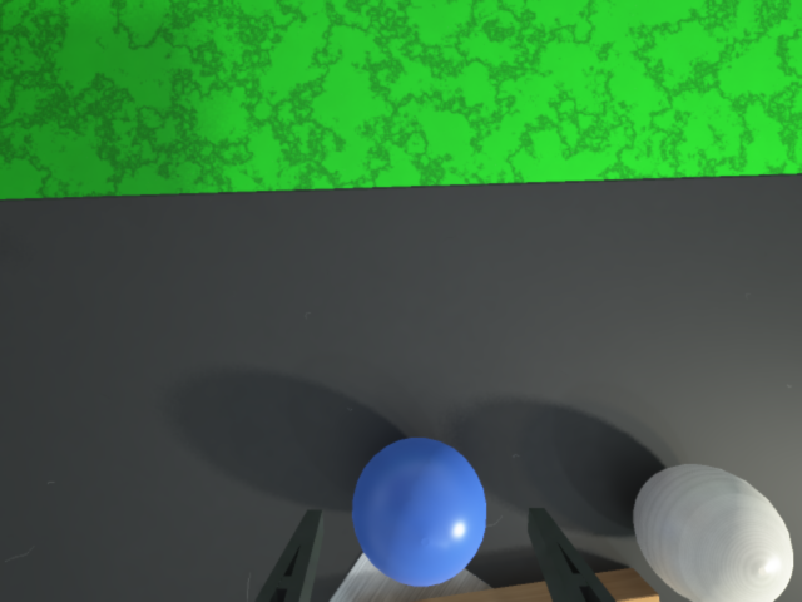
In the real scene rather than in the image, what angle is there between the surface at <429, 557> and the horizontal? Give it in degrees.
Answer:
12 deg
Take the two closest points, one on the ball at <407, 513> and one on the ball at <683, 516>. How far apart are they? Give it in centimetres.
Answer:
8.4 cm
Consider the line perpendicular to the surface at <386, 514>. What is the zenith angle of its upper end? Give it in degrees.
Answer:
36 deg
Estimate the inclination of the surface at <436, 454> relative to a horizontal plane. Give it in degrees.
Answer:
70 deg
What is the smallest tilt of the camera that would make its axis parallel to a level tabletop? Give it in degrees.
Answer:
87 deg
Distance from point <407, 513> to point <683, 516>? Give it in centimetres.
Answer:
13.4 cm
